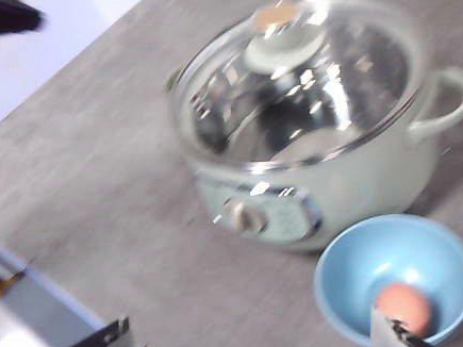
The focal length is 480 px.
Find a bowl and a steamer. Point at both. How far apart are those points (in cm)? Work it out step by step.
Bowl: pixel (396, 275), depth ≈ 42.4 cm
Steamer: pixel (317, 122), depth ≈ 53.6 cm
Difference across the image ≈ 17.0 cm
Depth difference = 53.6 - 42.4 = 11.2 cm
Distance = √(difference across the image² + depth difference²) = √(17.0² + 11.2²) = 20.4 cm
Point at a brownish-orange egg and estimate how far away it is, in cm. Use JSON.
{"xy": [404, 308], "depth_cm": 37.8}
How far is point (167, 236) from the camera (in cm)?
55.2
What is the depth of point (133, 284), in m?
0.52
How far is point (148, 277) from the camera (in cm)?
52.4
